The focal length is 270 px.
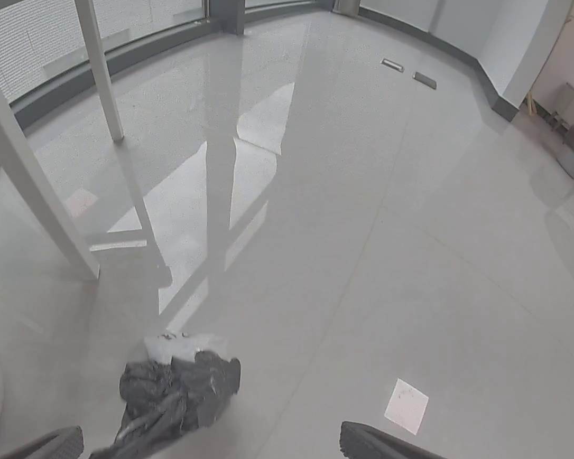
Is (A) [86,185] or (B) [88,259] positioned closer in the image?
(B) [88,259]

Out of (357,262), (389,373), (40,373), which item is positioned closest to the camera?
(40,373)

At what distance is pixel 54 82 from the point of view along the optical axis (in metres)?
0.565

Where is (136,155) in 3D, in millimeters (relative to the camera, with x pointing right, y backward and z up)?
(-303, -517, 169)

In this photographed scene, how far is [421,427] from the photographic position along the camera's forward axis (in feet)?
1.049

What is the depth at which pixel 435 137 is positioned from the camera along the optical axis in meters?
0.857

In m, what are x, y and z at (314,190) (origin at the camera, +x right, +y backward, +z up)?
(0.055, -0.553, 0.075)

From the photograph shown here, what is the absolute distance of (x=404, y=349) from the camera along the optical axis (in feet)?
1.280

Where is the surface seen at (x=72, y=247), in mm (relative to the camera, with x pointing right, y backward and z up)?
(-271, -279, -11)

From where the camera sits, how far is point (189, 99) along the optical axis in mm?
686

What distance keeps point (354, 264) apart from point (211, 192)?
0.921 ft

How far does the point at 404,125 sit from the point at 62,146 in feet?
3.072

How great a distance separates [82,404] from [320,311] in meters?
0.360

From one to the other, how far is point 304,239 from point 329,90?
2.019 ft

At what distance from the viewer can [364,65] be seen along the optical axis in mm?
1148

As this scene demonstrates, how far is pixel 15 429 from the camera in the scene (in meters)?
0.169

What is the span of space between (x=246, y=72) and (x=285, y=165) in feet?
1.543

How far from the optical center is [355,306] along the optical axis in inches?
16.37

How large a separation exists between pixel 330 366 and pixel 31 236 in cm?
54.6

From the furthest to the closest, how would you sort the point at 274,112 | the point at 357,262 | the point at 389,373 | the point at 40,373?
the point at 274,112
the point at 357,262
the point at 389,373
the point at 40,373

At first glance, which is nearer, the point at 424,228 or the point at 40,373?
the point at 40,373

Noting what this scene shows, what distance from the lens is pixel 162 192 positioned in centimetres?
46.9

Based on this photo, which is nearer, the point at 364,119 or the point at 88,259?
the point at 88,259
